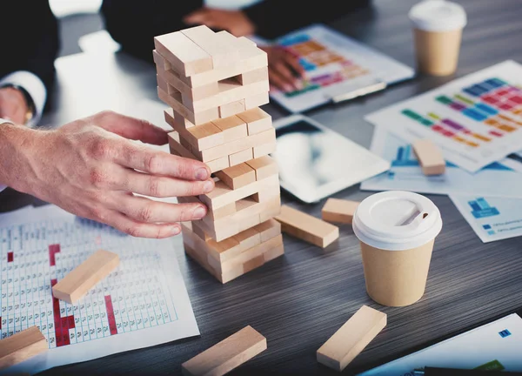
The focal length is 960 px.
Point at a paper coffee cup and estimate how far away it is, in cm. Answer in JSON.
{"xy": [396, 245], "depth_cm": 89.5}
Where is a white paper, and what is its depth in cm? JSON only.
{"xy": [335, 66], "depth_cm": 140.3}
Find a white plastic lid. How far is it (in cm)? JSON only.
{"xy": [397, 220], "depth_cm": 91.7}
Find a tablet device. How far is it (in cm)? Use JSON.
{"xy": [319, 159], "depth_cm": 117.6}
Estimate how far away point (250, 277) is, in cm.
101.0
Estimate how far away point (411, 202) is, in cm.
93.5
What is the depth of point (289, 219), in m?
1.061
